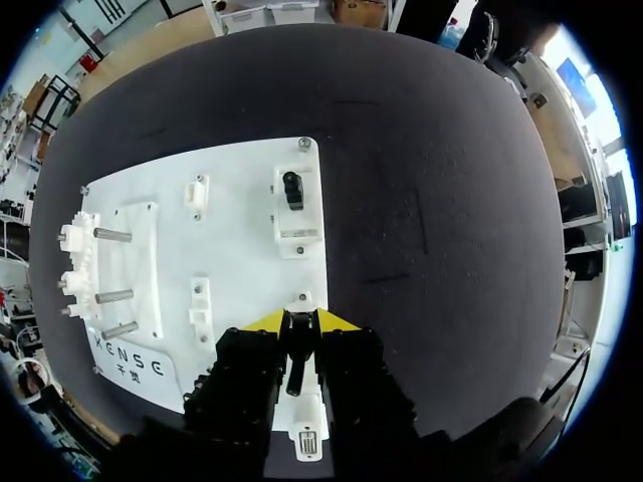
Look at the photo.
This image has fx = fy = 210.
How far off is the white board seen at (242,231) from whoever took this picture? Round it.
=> 15 cm.
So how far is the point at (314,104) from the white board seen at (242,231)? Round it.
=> 13 cm.
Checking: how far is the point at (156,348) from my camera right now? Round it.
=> 13 cm.
